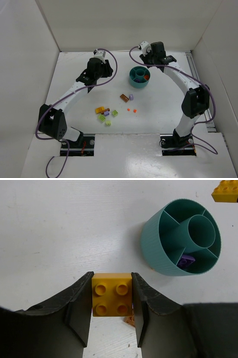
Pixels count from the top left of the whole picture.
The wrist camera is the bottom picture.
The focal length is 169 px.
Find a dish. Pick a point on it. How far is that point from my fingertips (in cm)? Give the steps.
Where the fingertips would meet: at (112, 275), depth ≈ 14.9 cm
Dish: at (158, 253), depth ≈ 30.3 cm
Ahead = object depth - fingertip depth = 30.3 - 14.9 = 15.4 cm
Right of the fingertips ≈ 7.8 cm
Down from the fingertips ≈ -2.4 cm
Distance = √(ahead² + right² + down²) = √(15.4² + 7.8² + (-2.4)²) = 17.4 cm
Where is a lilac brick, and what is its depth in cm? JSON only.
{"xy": [186, 261], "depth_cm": 32.3}
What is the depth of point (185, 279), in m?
0.41
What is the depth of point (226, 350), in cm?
2.8
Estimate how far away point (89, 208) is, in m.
0.36
